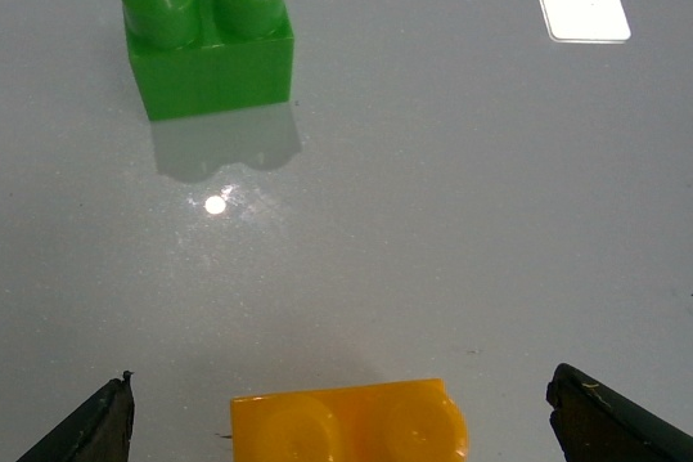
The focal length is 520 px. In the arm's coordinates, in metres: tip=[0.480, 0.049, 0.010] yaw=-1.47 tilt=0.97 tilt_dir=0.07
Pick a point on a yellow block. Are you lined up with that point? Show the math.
Yellow block: pixel (349, 445)
Spot straight below the gripper: (308, 399)
Gap right in the picture ≈ 0.012 m
Gap up in the picture ≈ -0.010 m
Picture right, in the arm's axes = (cos(yaw), sin(yaw)) = (cos(-1.47), sin(-1.47)) = (0.101, -0.995)
Picture up, in the arm's axes = (-sin(yaw), cos(yaw)) = (0.995, 0.101)
Move = gap right · picture right + gap up · picture up = 0.012 · (0.101, -0.995) + (-0.010) · (0.995, 0.101) = (-0.009, -0.013) m
Target = tip + move = (0.480, 0.049) + (-0.009, -0.013) = (0.471, 0.036) m
Length of the move = √((-0.009)² + (-0.013)²) = 0.016 m
Lined up (within 0.02 m)? 0.016 < 0.02, so yes
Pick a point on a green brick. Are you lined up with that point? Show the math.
Green brick: pixel (208, 36)
Spot straight below the gripper: (308, 399)
Gap right in the picture ≈ -0.036 m
Gap up in the picture ≈ 0.135 m
Picture right, in the arm's axes = (cos(yaw), sin(yaw)) = (cos(-1.47), sin(-1.47)) = (0.101, -0.995)
Picture up, in the arm's axes = (-sin(yaw), cos(yaw)) = (0.995, 0.101)
Move = gap right · picture right + gap up · picture up = -0.036 · (0.101, -0.995) + 0.135 · (0.995, 0.101) = (0.131, 0.049) m
Target = tip + move = (0.480, 0.049) + (0.131, 0.049) = (0.611, 0.098) m
Length of the move = √(0.131² + 0.049²) = 0.140 m
Lined up (within 0.02 m)? 0.140 ≥ 0.02, so no
